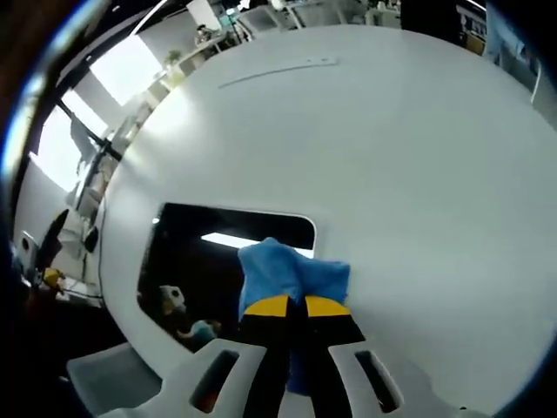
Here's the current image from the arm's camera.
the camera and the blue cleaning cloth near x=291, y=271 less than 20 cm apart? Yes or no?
yes

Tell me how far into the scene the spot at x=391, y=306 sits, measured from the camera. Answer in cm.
11.1 cm, roughly.

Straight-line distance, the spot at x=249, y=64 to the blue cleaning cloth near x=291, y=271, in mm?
About 552 mm, straight-line.

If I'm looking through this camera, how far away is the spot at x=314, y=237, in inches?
5.7 in or so.

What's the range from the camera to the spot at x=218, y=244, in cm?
Estimated at 17.0 cm.

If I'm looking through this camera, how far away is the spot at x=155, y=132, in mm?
It's roughly 398 mm from the lens.

